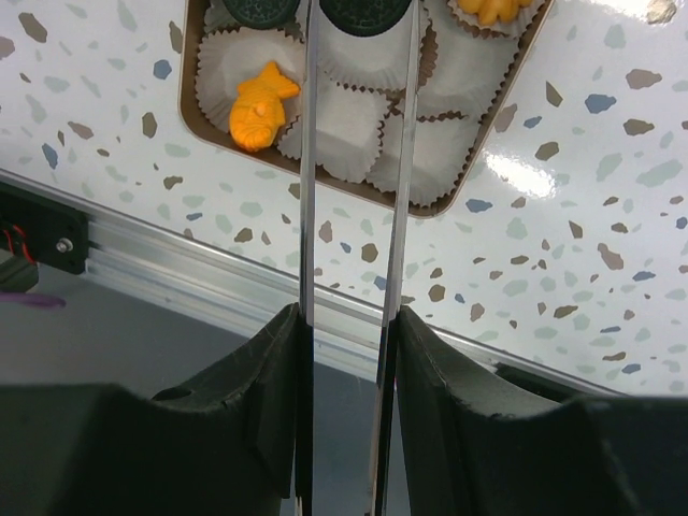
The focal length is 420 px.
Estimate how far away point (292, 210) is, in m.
0.35
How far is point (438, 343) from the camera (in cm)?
10.7
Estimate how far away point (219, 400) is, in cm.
6.7
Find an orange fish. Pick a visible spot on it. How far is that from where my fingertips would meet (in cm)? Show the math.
Where the fingertips would meet: at (348, 315), depth ≈ 14.9 cm
Orange fish: at (256, 115), depth ≈ 27.3 cm
Ahead = object depth - fingertip depth = 27.3 - 14.9 = 12.4 cm
Right of the fingertips ≈ -6.1 cm
Down from the fingertips ≈ -11.4 cm
Distance = √(ahead² + right² + down²) = √(12.4² + (-6.1)² + (-11.4)²) = 17.9 cm
